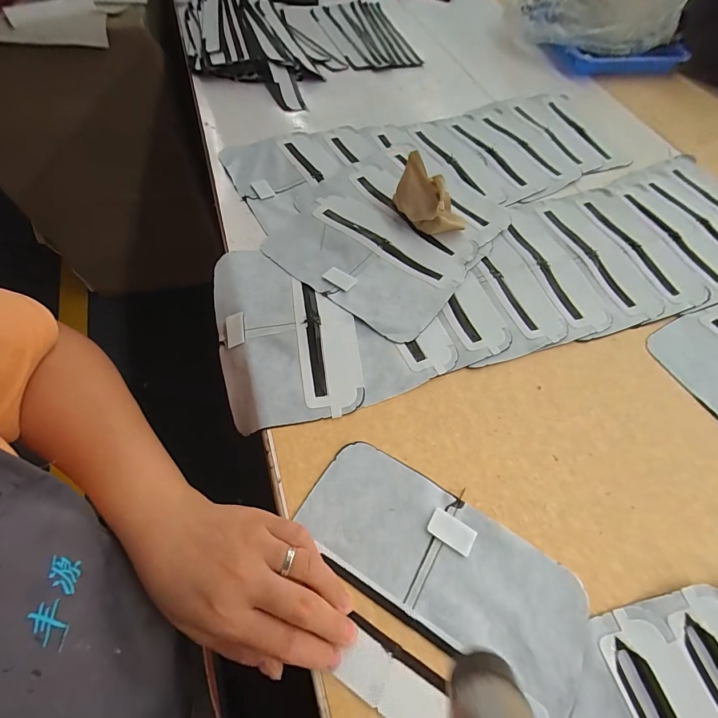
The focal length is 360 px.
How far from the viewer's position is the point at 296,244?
0.38 metres

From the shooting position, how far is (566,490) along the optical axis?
0.28 metres

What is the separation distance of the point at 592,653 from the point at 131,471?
317mm

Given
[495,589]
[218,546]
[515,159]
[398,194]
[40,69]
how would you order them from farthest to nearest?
[40,69] > [515,159] > [398,194] > [495,589] > [218,546]

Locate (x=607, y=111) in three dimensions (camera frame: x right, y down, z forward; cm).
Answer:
(38.4, -38.2, 55.6)

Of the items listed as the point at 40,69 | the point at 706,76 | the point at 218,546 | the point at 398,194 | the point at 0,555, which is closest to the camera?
the point at 0,555

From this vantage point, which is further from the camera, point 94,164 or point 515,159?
point 94,164

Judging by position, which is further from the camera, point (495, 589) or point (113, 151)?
point (113, 151)

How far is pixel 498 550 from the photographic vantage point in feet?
0.83

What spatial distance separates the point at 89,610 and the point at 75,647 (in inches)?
0.69

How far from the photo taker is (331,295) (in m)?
0.35

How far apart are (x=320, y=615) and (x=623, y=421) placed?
28.8cm

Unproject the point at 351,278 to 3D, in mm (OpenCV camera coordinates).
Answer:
(-8, -81, 362)

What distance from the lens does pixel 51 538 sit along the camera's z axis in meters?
0.18

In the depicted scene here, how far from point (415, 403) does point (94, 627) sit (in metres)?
0.24

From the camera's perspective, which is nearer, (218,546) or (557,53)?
(218,546)

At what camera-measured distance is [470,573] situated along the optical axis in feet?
0.81

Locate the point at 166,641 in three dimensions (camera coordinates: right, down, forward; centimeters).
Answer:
(-12.1, 17.7, 22.6)

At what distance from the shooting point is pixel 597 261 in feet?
1.31

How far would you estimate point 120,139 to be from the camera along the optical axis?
2.721 feet

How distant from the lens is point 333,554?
24.6cm

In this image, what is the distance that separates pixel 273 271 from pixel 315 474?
0.674ft

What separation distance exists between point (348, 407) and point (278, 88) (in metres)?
0.48
